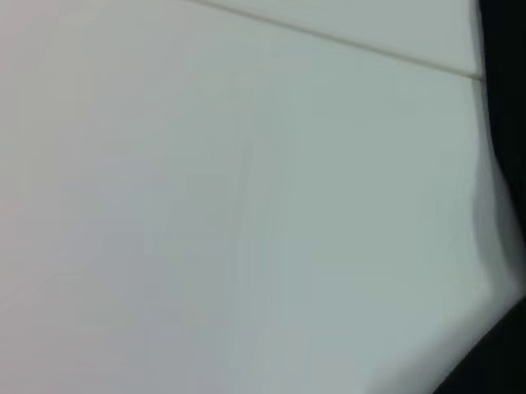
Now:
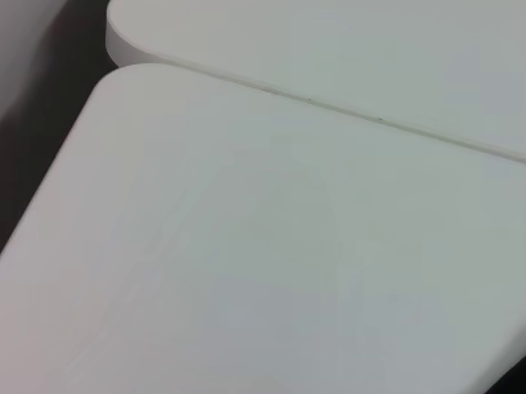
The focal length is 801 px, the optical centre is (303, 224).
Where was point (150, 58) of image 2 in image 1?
out of view
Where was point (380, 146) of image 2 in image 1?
[190, 29]
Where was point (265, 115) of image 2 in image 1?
out of view
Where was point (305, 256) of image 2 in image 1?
[90, 151]
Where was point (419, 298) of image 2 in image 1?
[225, 194]
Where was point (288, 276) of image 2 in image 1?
[67, 173]
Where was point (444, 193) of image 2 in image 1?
[263, 79]
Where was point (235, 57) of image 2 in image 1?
out of view
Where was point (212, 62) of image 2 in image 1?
out of view
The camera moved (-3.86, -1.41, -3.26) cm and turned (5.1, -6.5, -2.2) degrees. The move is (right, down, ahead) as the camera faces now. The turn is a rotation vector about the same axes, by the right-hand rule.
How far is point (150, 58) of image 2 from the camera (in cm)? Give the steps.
In image 1: out of view, so can't triangulate
Depth by eye ≈ 35.0 cm
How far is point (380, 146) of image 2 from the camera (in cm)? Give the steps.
In image 1: (190, 29)
Lens distortion: small
Corrected for the turn = (190, 29) rotated by (-5.1, 6.5, 2.2) degrees = (289, 102)
Shift in x = 289 - 380 = -91 px
Pixels from centre = 289 - 303 = -14 px
Depth = (focal length × move right - pixels from centre × move ahead) / shift = (801 × (-3.86) - (-14) × (-3.26)) / (-91) = (-3091.86 - 45.64) / (-91) = -3137.5 / (-91) = 34.5 cm
